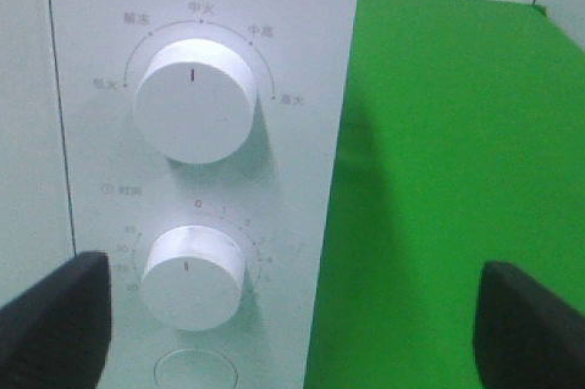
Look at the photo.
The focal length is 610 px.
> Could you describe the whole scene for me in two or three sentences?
A pale appliance panel, which looks like a microwave's controls, fills the left side, with white dials set one above the other and small Chinese markings around them. A plain bright green area takes up most of the right side. Dark, blurry gripper tips poke in at the lower left and lower right corners.
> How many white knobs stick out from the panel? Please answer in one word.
Two
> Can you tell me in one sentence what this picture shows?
It shows a close-up of a pale control panel with white round dials and Chinese labels, next to a bright green area.
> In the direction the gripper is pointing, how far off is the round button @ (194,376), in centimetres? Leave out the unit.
10.3
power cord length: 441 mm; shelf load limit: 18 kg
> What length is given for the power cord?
The power cord's length is given as 441 mm.
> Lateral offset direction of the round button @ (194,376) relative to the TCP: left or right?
left
